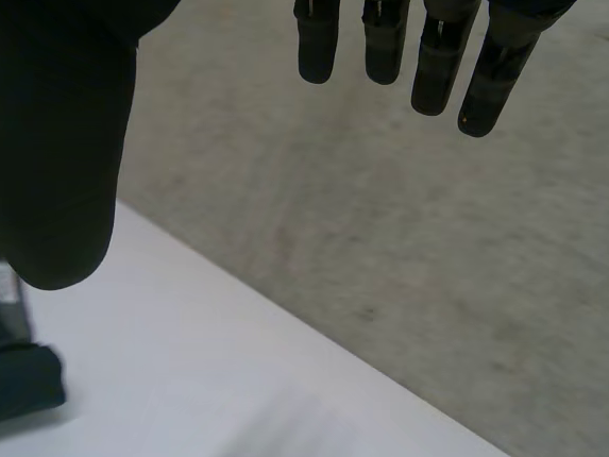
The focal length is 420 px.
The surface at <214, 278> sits 69.3cm from the camera.
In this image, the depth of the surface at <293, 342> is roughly 62.5cm.
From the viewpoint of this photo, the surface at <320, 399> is 54.6cm away.
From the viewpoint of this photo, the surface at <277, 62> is 68.0cm away.
